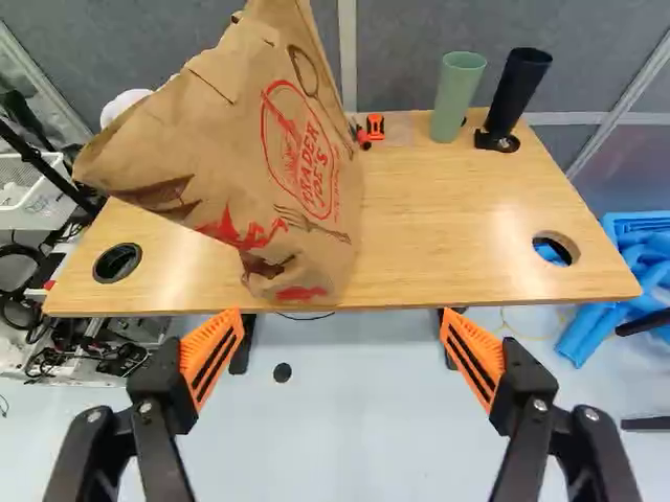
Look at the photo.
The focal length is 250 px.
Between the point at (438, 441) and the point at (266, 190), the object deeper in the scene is the point at (438, 441).
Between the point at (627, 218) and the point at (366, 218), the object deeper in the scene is the point at (627, 218).
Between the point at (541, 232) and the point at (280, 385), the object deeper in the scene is the point at (280, 385).
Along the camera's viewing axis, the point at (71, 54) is 61.6 cm out.
